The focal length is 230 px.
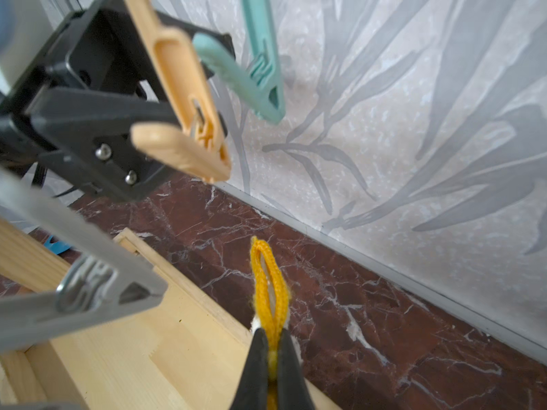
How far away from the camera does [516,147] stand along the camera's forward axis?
22.3cm

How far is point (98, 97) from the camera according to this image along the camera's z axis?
0.108 m

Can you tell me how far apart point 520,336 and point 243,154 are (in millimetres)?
517

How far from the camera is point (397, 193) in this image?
0.329 meters

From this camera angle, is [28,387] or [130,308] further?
[28,387]

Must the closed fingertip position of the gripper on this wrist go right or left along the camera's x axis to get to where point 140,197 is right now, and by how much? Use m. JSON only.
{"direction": "left", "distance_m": 0.084}

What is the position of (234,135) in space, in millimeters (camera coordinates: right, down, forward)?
(-79, -129, 457)

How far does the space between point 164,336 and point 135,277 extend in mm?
330

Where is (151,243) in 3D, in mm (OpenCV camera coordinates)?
(-253, 73, 471)

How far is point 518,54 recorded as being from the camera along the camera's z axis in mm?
187

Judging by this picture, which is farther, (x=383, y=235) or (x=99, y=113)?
(x=383, y=235)

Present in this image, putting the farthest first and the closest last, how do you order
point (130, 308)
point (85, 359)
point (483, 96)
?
point (85, 359)
point (483, 96)
point (130, 308)

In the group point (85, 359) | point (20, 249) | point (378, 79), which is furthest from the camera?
point (85, 359)

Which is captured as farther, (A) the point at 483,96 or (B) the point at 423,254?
(B) the point at 423,254

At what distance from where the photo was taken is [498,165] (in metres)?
0.240

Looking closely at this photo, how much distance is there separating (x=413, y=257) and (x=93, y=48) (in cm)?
44.9

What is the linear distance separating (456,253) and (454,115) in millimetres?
194

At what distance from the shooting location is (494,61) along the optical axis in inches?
7.74

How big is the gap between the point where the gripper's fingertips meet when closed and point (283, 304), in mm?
13

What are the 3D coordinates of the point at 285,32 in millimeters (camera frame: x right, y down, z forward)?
(14, -193, 278)

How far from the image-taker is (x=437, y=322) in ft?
1.150

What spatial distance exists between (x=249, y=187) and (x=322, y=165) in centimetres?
21.4

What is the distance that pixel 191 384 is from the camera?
0.317 m

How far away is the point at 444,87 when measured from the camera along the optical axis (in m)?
0.227

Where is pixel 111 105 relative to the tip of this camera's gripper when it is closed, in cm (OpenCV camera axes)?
(-7.6, -9.5, 1.3)

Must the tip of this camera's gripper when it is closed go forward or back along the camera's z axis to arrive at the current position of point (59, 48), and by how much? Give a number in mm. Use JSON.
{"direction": "forward", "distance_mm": 28}

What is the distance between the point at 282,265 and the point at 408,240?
0.692 feet
